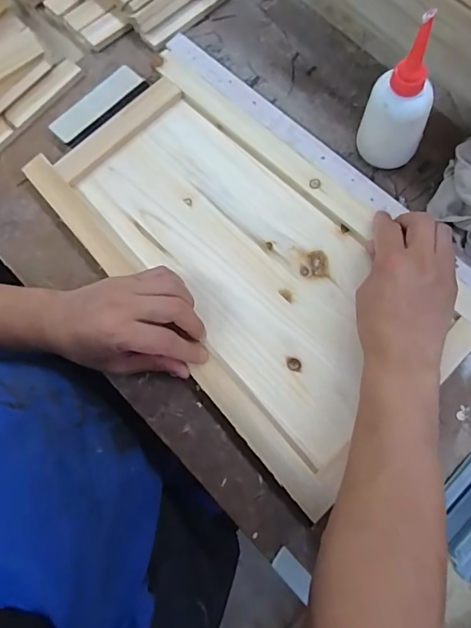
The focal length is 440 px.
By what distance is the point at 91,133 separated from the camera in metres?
0.486

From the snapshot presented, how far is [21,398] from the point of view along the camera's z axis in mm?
355

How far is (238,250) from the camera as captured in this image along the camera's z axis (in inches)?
17.80

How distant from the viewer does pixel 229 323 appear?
438 mm

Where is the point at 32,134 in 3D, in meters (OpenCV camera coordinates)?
(-0.223, -0.200, 0.508)

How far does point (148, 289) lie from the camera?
39.9cm

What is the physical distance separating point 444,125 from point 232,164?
0.776 feet

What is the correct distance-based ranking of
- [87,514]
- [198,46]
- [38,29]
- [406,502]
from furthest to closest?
[38,29]
[198,46]
[87,514]
[406,502]

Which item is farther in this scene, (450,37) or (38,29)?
(38,29)

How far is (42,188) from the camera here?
19.23 inches

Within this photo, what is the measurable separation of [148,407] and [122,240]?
17.0cm

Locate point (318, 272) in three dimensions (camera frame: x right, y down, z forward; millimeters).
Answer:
(84, -42, 438)

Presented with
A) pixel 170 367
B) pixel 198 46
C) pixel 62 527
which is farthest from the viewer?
pixel 198 46

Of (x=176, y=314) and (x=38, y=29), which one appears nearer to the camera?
(x=176, y=314)

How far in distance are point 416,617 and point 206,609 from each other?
1.038 ft

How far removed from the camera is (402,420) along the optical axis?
0.313 metres

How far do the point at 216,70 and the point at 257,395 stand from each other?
35.7 centimetres

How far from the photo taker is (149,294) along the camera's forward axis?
15.57 inches

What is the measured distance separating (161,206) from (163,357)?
16.2cm

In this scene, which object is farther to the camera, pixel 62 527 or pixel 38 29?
pixel 38 29

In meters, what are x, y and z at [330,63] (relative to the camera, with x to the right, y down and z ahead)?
(0.110, -0.291, 0.493)

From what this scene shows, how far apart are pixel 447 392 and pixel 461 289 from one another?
100 mm

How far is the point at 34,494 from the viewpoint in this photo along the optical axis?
32.2 centimetres
